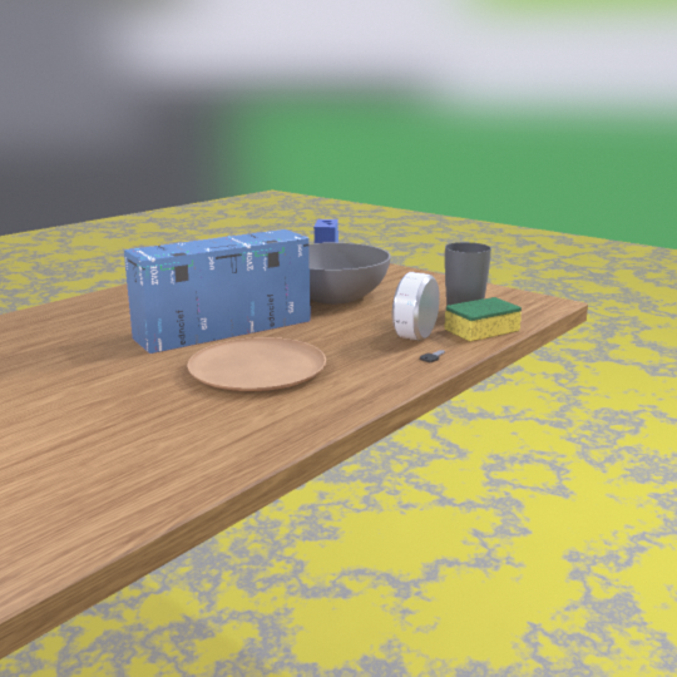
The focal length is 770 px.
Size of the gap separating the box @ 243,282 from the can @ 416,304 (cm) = 13.7
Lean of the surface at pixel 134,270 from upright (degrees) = 0
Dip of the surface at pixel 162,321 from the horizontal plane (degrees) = 90
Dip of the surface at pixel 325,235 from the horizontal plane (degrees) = 90
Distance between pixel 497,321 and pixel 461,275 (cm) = 9.0
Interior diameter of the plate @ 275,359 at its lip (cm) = 15.7
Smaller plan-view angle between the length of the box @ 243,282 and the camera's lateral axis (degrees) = 33
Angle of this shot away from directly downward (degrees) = 70
